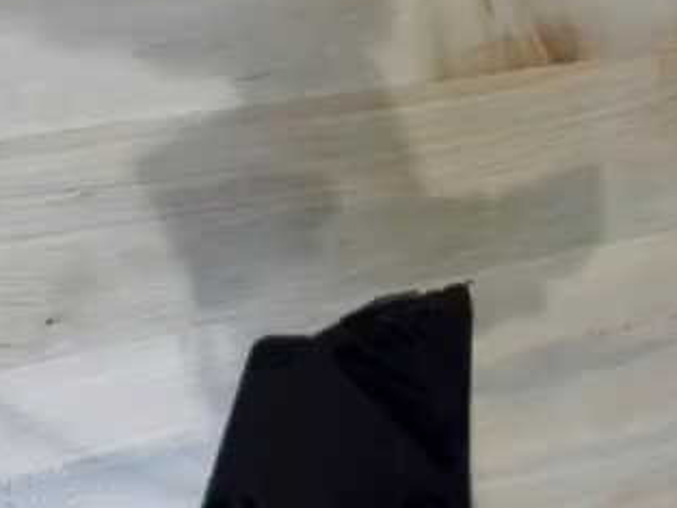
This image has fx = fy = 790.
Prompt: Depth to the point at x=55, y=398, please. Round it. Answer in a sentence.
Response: The camera sees the point at x=55, y=398 at a depth of 14 inches.

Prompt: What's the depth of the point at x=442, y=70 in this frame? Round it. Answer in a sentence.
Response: Measured from the camera, the point at x=442, y=70 is 14 inches away.

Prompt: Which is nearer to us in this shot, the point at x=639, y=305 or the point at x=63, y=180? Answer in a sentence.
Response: Between the point at x=639, y=305 and the point at x=63, y=180, the one more in the foreground is the point at x=63, y=180.

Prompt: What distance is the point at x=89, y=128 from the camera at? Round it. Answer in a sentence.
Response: The picture puts the point at x=89, y=128 at a depth of 13 inches.

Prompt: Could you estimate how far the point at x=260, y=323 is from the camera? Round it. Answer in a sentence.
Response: The picture puts the point at x=260, y=323 at a depth of 14 inches.

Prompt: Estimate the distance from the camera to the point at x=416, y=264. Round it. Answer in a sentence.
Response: Along the camera's viewing axis, the point at x=416, y=264 is 15 inches out.

